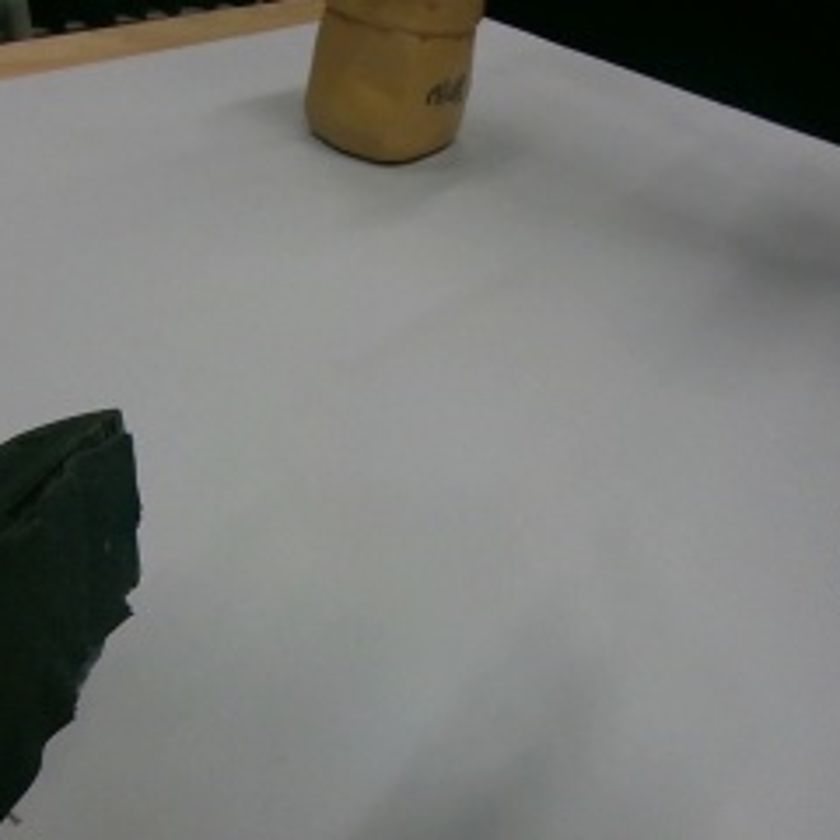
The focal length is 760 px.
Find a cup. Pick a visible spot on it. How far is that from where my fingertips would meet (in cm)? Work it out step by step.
Where the fingertips would meet: pixel (489, 463), depth ≈ 11.2 cm
Cup: pixel (390, 78), depth ≈ 33.6 cm
Ahead = object depth - fingertip depth = 33.6 - 11.2 = 22.4 cm
Right of the fingertips ≈ -2.2 cm
Down from the fingertips ≈ -15.8 cm
Straight-line distance = sqrt(ahead^2 + right^2 + down^2) = sqrt(22.4^2 + (-2.2)^2 + (-15.8)^2) = 27.5 cm
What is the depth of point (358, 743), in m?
0.155
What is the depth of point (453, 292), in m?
0.289
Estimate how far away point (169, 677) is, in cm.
15.9
